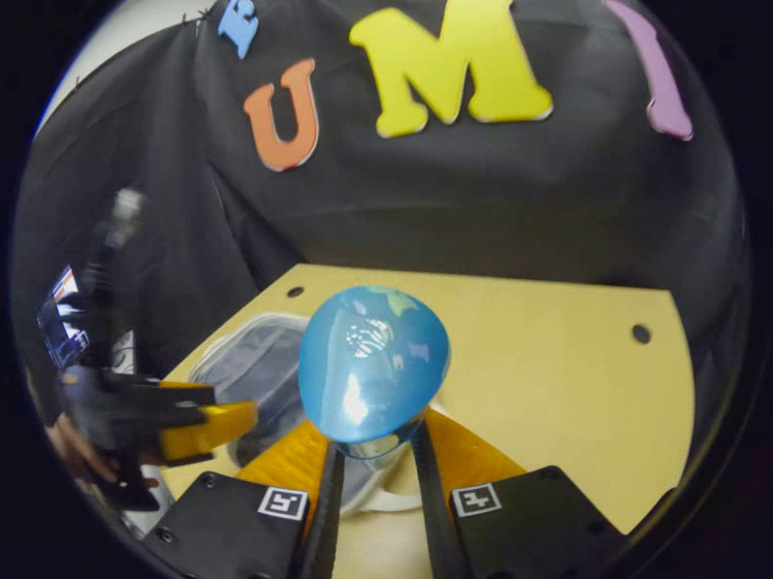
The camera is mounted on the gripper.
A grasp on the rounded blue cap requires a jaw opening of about 4.5 cm.
